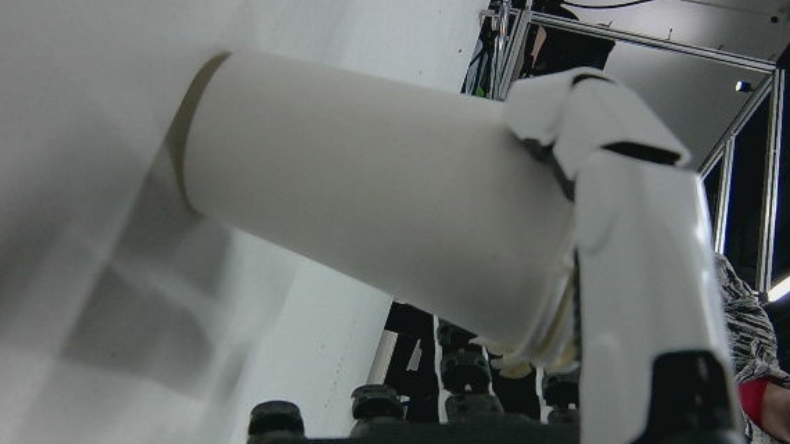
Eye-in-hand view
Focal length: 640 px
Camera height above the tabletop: 9.7 centimetres
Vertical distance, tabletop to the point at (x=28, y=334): 0.0 centimetres
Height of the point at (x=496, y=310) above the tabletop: 9.7 centimetres
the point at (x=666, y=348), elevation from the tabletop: 11.8 centimetres
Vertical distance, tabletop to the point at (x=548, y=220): 10.4 centimetres
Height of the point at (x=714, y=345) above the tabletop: 12.4 centimetres
